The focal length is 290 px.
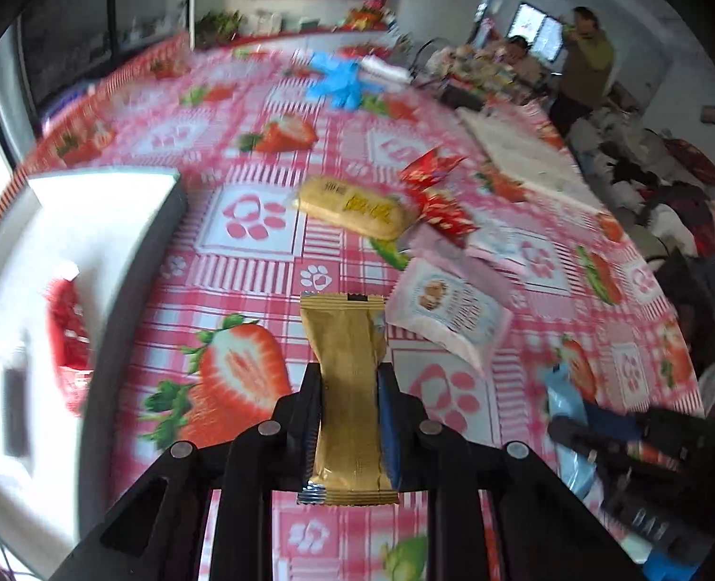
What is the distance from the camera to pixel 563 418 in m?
0.13

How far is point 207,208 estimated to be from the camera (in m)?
0.19

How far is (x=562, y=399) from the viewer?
14.9 centimetres

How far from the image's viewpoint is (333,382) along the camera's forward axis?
0.11 meters

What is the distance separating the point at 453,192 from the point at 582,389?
218 millimetres

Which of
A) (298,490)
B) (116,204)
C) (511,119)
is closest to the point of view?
(298,490)

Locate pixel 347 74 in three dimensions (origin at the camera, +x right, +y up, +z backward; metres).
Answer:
(-0.012, 0.310, -0.334)

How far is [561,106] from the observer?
1.01 metres

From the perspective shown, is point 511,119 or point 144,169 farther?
point 511,119

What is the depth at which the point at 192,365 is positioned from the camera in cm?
13.8

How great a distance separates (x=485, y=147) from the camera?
32.5 centimetres

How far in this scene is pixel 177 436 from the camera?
11.6cm

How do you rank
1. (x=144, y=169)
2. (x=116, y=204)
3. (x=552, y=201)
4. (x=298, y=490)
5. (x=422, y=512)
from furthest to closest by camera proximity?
(x=552, y=201) → (x=144, y=169) → (x=116, y=204) → (x=422, y=512) → (x=298, y=490)

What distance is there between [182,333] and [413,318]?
13.9 cm

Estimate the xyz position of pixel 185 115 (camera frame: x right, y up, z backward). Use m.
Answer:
(-0.204, 0.212, -0.257)

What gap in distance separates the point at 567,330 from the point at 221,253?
0.29 m

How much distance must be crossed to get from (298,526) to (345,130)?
1.116 ft

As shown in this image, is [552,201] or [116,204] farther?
[552,201]

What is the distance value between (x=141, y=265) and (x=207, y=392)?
0.262 feet

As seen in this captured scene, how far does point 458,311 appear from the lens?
0.18 meters

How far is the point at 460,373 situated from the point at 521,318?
0.08 m

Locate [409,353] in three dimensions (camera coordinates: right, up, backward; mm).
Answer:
(32, -38, -171)

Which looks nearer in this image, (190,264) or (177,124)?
(190,264)
